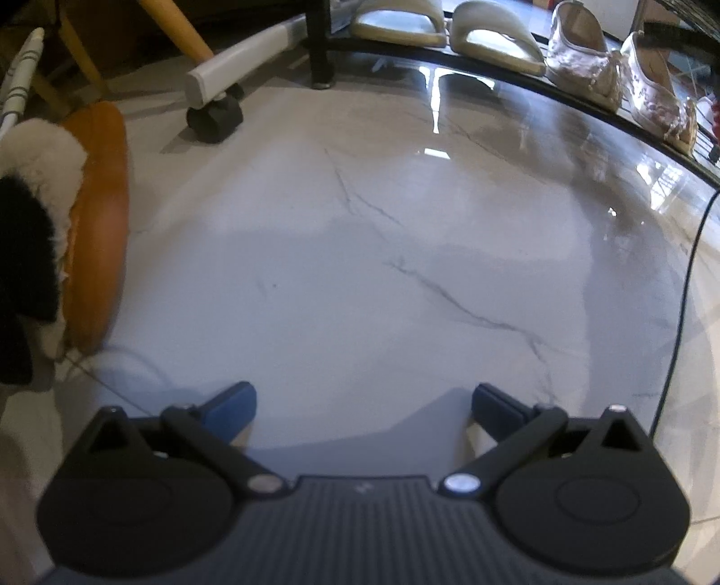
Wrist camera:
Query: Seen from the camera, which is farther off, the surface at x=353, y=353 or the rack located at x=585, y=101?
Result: The rack located at x=585, y=101 is further.
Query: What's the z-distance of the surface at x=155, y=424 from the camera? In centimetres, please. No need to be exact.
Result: Its depth is about 8cm.
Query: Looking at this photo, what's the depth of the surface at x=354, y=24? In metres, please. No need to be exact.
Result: Its depth is about 0.25m.
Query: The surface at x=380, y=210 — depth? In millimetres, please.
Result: 205mm, roughly.
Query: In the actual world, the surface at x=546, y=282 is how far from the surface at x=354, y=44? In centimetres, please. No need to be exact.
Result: approx 28cm
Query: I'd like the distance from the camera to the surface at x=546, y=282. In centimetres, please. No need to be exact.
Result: Somewhere near 18cm.
